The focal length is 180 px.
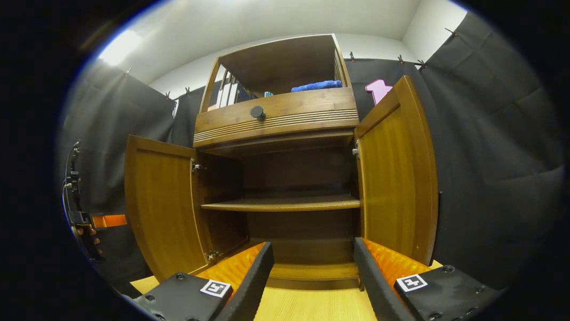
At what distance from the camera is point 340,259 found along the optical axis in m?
0.583

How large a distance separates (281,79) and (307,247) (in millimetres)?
1082

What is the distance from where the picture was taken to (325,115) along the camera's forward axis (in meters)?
0.473

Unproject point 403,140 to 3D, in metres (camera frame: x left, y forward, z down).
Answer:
(-0.167, 0.199, -0.035)

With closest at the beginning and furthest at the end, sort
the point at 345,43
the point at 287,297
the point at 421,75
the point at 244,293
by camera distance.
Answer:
the point at 244,293
the point at 287,297
the point at 421,75
the point at 345,43

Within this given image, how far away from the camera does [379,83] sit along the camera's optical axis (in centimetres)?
88.7

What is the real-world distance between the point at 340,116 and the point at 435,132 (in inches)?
31.30

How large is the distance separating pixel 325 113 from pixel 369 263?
0.460 m

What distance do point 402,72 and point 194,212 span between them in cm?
153.3

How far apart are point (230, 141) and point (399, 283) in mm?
559

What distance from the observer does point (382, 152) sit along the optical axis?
0.929 ft

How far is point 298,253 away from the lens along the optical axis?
702 mm

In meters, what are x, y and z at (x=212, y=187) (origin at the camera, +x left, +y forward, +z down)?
(0.302, 0.652, 0.120)

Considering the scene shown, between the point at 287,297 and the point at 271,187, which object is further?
the point at 271,187

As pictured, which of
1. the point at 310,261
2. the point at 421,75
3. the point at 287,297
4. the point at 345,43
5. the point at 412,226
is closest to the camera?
the point at 412,226

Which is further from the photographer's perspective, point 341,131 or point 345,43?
point 345,43

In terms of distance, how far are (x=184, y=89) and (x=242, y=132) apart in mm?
1194

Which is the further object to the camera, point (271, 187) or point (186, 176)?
point (271, 187)

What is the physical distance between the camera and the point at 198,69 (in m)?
1.211

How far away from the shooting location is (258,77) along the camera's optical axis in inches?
35.72

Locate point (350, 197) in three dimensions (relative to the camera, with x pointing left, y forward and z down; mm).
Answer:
(-242, 586, 154)

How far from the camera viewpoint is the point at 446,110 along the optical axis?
26.50 inches

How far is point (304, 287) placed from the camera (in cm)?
48.3
